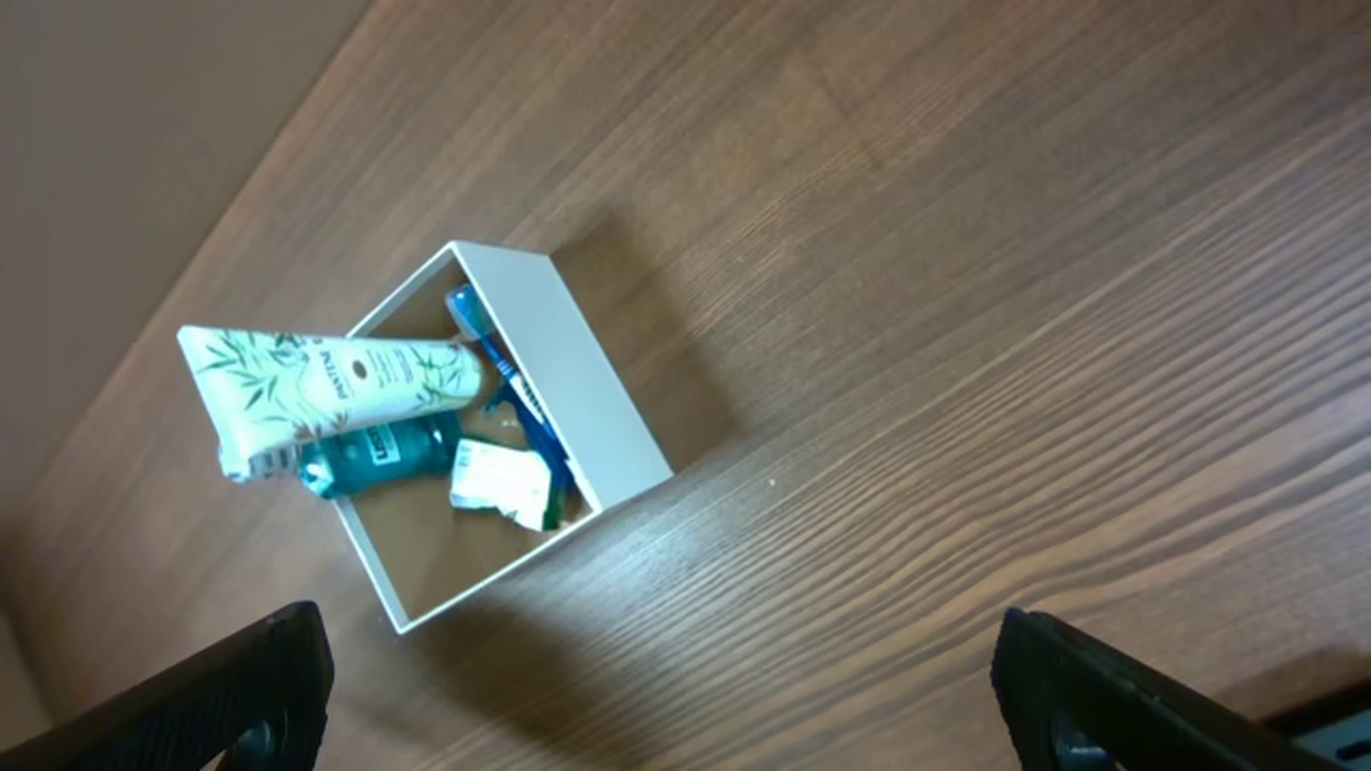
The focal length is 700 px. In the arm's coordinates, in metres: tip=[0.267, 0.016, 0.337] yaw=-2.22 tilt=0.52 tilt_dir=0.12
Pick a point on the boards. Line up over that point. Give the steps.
Boards: pixel (965, 322)
Going straight down, the gripper lands at: (897, 408)
Offset right in the image ≈ 0.036 m
Offset up in the image ≈ 0.051 m
Image right, in the arm's axes = (cos(yaw), sin(yaw)) = (cos(-2.22), sin(-2.22)) = (-0.605, -0.797)
Image up, in the arm's axes = (-sin(yaw), cos(yaw)) = (0.797, -0.605)
Move = offset right × image right + offset up × image up = 0.036 × (-0.605, -0.797) + 0.051 × (0.797, -0.605) = (0.019, -0.060) m
Goal = tip + move = (0.267, 0.016) + (0.019, -0.060) = (0.286, -0.044) m
Distance to move = √(0.019² + (-0.060)²) = 0.063 m
Lined up already (within 0.02 m)? 0.063 ≥ 0.02, so no
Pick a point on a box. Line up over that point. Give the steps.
Box: pixel (605, 390)
Going straight down, the gripper lands at: (897, 408)
Offset right in the image ≈ -0.184 m
Offset up in the image ≈ 0.007 m
Image right, in the arm's axes = (cos(yaw), sin(yaw)) = (cos(-2.22), sin(-2.22)) = (-0.605, -0.797)
Image up, in the arm's axes = (-sin(yaw), cos(yaw)) = (0.797, -0.605)
Move = offset right × image right + offset up × image up = -0.184 × (-0.605, -0.797) + 0.007 × (0.797, -0.605) = (0.117, 0.142) m
Goal = tip + move = (0.267, 0.016) + (0.117, 0.142) = (0.384, 0.158) m
Distance to move = √(0.117² + 0.142²) = 0.184 m
Lined up already (within 0.02 m)? 0.184 ≥ 0.02, so no
